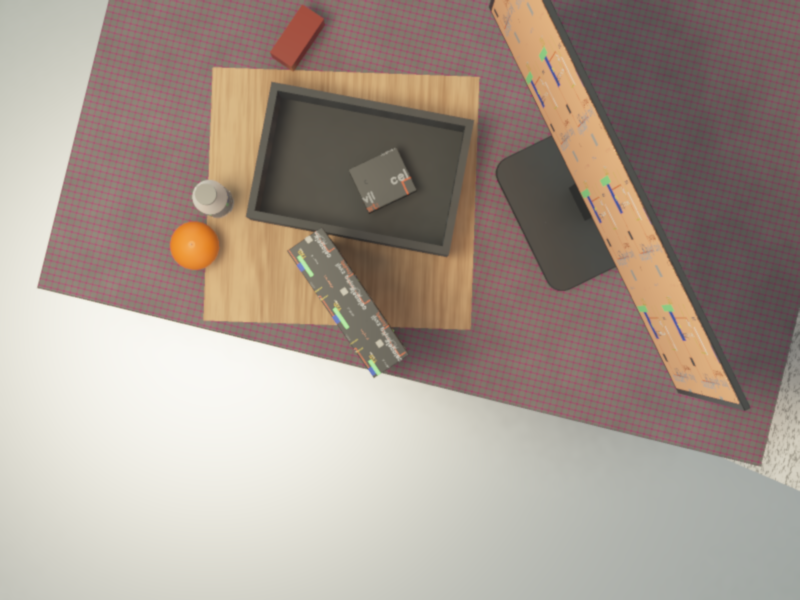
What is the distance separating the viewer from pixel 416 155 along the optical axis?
2.122 m

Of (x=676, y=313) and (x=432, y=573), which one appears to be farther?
(x=432, y=573)

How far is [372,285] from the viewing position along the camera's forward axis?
2.122m

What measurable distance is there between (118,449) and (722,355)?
57.55 inches

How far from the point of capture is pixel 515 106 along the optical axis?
2.127 metres

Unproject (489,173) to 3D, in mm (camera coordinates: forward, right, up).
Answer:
(2126, 135, 190)

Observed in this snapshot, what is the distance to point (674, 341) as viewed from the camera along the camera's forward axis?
181.7 cm

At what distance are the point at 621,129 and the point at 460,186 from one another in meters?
0.274

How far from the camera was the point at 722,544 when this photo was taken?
8.964 feet

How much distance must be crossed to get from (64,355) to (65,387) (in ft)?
0.203

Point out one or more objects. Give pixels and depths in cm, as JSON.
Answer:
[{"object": "block", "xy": [297, 38], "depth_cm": 208.0}, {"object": "monitor", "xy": [602, 198], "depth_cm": 183.0}]

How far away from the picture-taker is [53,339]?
2729 millimetres

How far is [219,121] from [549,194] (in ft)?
1.665

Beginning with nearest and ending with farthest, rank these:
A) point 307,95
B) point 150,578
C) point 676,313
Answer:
point 676,313, point 307,95, point 150,578

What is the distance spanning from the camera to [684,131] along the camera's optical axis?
6.983ft

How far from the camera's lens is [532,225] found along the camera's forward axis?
2.115 m

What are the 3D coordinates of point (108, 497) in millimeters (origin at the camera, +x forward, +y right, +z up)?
(2726, -562, -381)

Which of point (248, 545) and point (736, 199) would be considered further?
point (248, 545)
